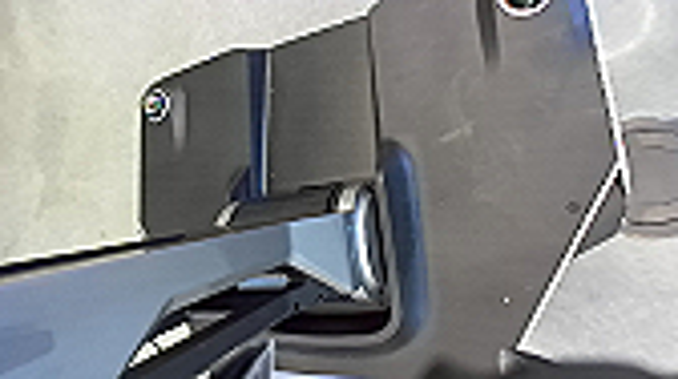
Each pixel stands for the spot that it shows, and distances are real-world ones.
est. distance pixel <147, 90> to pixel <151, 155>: 10.7 cm
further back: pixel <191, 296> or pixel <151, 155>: pixel <151, 155>
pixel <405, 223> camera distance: 38.9 cm
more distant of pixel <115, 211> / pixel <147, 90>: pixel <115, 211>
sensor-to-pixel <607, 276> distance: 58.6 cm
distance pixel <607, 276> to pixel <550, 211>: 34.9 cm
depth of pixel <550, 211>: 35.1 cm
